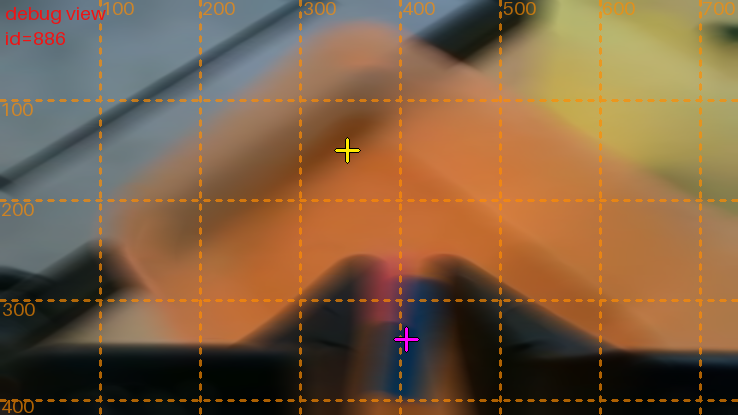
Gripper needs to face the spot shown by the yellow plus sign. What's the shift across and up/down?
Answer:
Translate 0.024 meters to the left and 0.017 meters up.
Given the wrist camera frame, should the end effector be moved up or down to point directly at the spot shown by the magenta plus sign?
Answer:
Needs to go down.
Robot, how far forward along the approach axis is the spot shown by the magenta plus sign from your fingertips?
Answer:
Estimated 0.033 meters.
